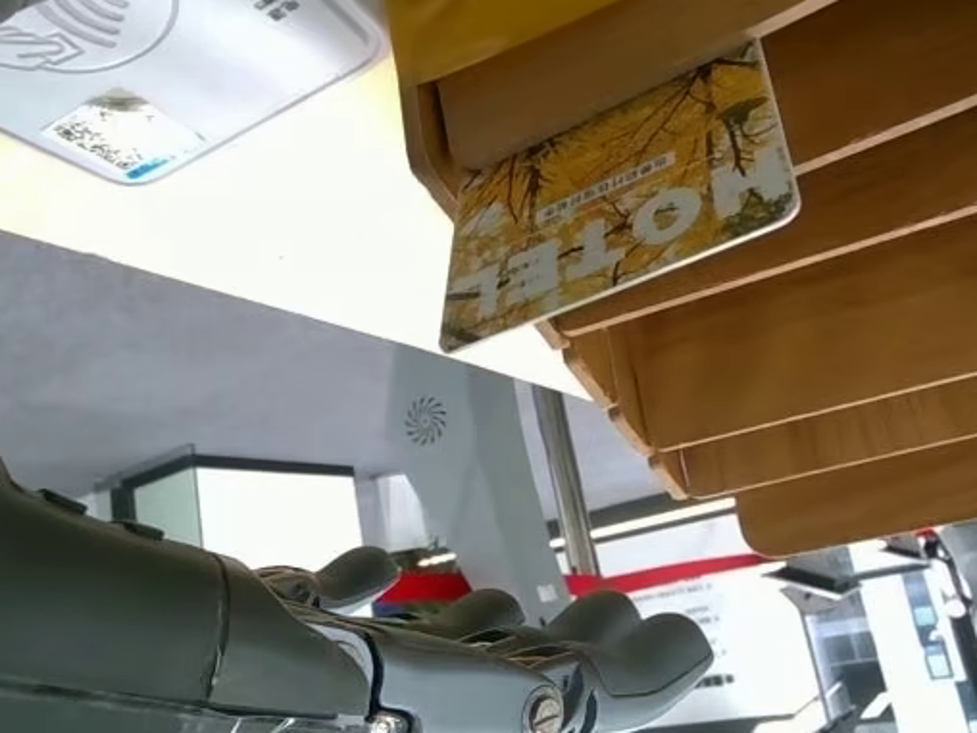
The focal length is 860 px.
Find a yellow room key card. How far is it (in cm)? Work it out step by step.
Pixel: (658, 183)
Endpoints: (453, 257), (781, 129)
Apparent size = sqrt((781 - 453)^2 + (257 - 129)^2) = 352 px
Real size: about 5.5 cm
Depth = focal length * real size / apparent size = 860 * 5.5 / 352 = 13.4 cm
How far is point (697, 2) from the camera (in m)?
0.136
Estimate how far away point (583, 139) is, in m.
0.144
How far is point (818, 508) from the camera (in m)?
0.258
